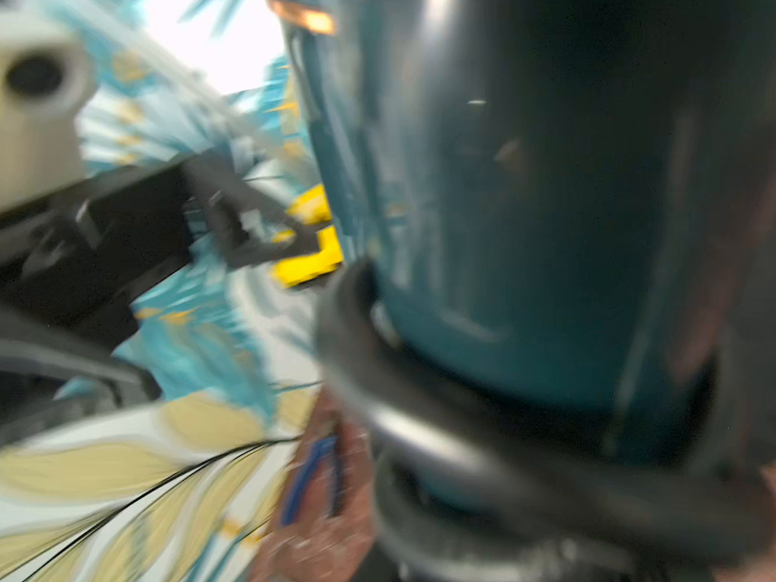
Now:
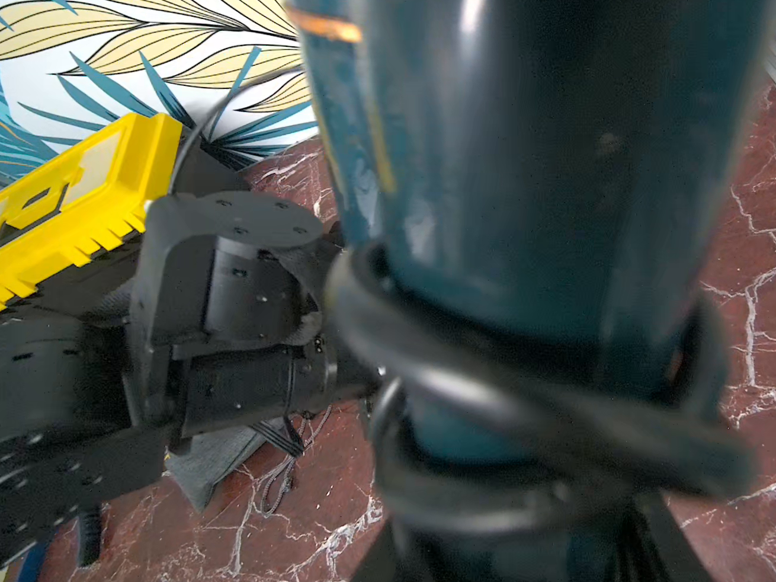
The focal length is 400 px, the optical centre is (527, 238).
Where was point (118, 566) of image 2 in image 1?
[351, 529]
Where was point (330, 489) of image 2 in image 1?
hidden
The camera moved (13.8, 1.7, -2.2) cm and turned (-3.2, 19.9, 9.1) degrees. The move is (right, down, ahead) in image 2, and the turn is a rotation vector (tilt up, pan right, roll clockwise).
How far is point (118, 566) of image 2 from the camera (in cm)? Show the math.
In image 1: (351, 529)
Lens distortion: small, but non-square pixels can throw off triangulation
Depth: about 47.4 cm
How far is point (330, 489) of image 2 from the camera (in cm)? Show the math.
In image 1: hidden, so can't triangulate
Depth: about 43.1 cm
